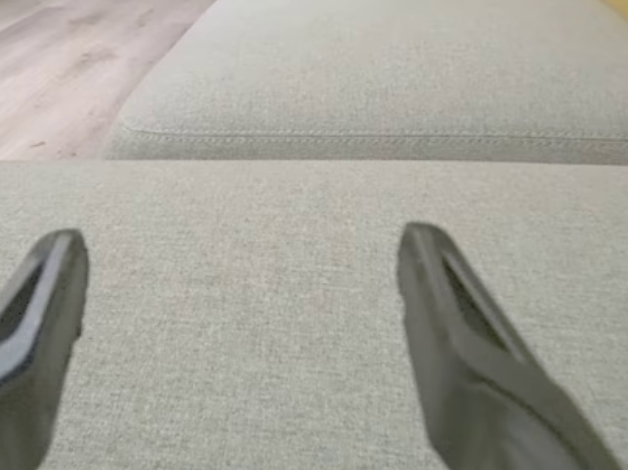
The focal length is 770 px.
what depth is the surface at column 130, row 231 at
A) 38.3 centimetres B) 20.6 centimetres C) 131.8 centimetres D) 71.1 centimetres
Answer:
A)
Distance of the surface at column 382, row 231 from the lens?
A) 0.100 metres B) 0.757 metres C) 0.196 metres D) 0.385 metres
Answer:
D)
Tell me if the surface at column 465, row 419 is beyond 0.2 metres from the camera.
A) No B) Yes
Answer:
A)
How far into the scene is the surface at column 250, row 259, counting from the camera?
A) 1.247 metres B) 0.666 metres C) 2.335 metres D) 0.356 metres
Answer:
D)
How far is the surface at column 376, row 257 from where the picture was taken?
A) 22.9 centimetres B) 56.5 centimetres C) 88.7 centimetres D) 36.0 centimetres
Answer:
D)
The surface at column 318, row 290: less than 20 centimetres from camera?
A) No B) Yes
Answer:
A)
